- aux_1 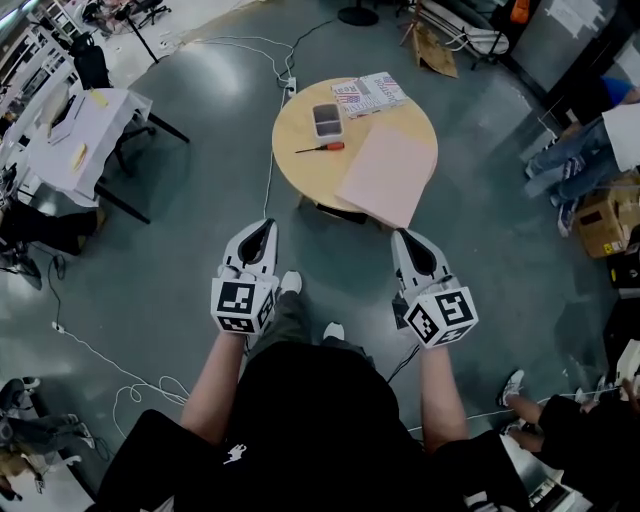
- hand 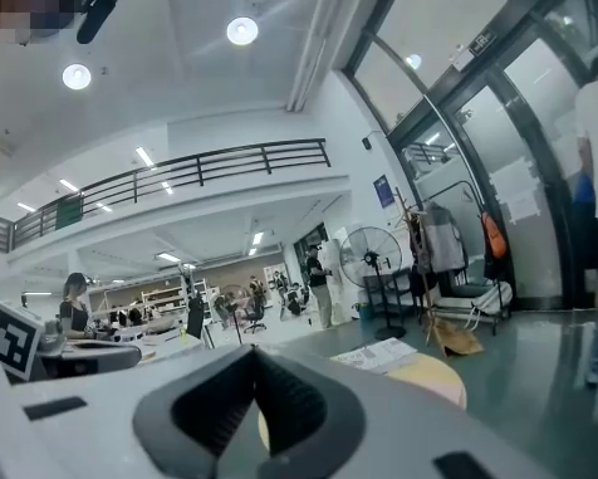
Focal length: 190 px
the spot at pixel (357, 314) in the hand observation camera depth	3.44m.
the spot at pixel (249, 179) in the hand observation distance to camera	3.10m.
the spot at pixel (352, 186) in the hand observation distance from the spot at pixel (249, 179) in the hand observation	2.02m.
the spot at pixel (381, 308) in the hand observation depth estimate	3.23m.
